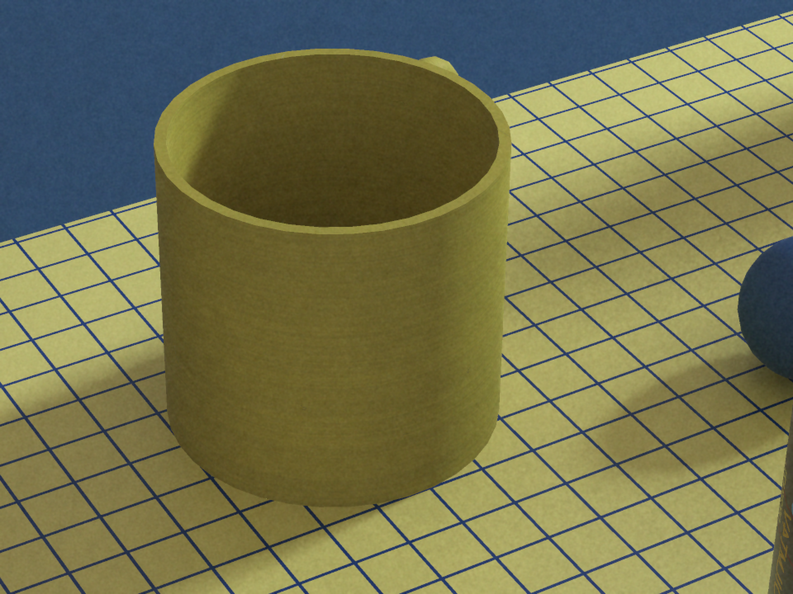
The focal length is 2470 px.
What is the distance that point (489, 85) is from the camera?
1.253 meters

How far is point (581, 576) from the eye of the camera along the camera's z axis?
60.1 cm

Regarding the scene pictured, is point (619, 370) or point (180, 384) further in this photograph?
point (619, 370)

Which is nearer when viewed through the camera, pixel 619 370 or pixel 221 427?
pixel 221 427

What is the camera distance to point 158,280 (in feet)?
2.303

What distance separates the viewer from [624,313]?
692 millimetres

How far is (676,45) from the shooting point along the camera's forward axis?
818mm

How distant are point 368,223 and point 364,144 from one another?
2.5 cm

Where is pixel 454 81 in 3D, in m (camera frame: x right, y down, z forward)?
(0.015, -0.055, 0.633)

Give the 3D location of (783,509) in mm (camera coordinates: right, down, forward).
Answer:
(82, 45, 525)

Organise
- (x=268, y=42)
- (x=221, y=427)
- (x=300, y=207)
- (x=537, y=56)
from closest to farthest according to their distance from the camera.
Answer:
(x=221, y=427)
(x=300, y=207)
(x=268, y=42)
(x=537, y=56)

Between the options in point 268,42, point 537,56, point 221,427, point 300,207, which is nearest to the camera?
point 221,427

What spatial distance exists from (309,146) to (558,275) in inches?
3.59

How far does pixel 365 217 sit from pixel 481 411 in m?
0.071

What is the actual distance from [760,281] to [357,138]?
0.113 metres

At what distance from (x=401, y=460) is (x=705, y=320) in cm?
11.7

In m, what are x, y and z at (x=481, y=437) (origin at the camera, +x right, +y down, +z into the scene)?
(0.022, 0.036, 0.637)

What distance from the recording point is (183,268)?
601mm

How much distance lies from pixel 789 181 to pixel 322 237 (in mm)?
223

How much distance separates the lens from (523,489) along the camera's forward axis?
2.059ft

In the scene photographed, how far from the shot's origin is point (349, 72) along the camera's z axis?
64.6 cm

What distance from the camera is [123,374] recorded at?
665 millimetres
